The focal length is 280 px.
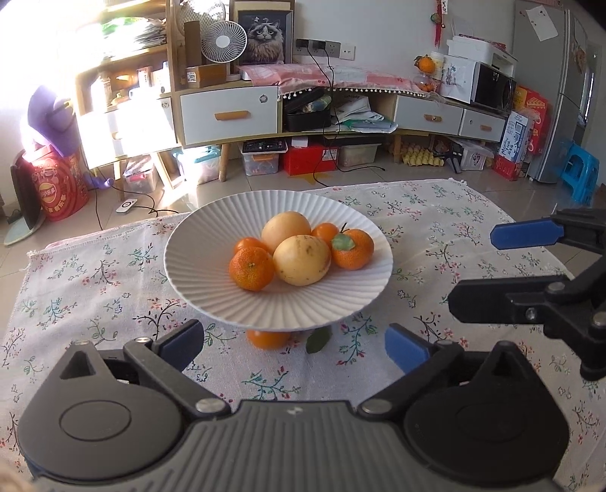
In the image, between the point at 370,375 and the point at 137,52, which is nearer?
the point at 370,375

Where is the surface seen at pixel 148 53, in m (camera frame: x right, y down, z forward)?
(-0.522, -0.734, 0.708)

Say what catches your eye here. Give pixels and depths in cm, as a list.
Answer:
- loose green leaf (318, 339): 23.2 cm
- floral tablecloth (95, 288): 25.5 cm
- white ribbed plate (197, 265): 24.9 cm

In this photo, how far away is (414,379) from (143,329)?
0.23 meters

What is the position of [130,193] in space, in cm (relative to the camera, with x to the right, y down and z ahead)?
(-69.6, -27.8, 103.0)

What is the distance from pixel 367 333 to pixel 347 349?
0.90 inches

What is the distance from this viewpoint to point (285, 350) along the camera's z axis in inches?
8.79

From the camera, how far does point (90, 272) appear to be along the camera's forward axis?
26.9cm

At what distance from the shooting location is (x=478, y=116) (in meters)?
1.22

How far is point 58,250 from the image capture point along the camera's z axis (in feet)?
0.96

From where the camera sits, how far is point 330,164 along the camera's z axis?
120.3 cm

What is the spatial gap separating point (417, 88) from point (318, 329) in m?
1.34

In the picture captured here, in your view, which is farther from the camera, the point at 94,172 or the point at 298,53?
the point at 298,53

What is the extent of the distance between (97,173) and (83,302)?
100.0cm

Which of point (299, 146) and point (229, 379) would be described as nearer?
point (229, 379)

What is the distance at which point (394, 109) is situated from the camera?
1098 millimetres

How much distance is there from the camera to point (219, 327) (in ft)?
0.78

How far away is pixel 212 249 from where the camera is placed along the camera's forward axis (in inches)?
10.87
